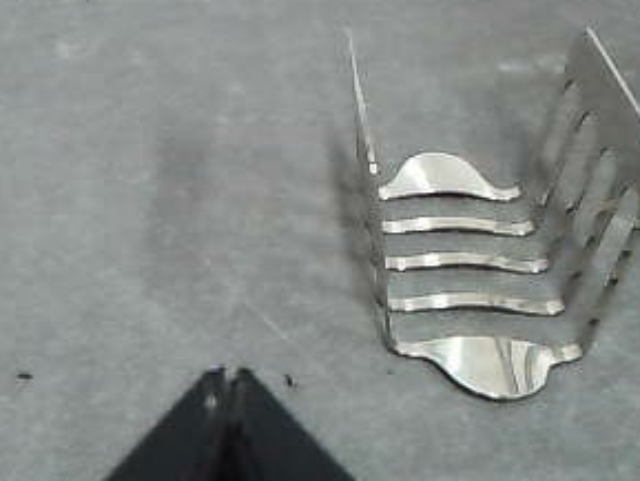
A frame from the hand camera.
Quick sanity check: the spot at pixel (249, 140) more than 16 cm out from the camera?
Yep
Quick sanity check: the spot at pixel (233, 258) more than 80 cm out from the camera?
Nope
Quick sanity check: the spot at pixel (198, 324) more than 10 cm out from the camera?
Yep
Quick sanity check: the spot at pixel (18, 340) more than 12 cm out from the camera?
Yep
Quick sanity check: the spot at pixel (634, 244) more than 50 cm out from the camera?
Nope
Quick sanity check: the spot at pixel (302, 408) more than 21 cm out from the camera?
Yep
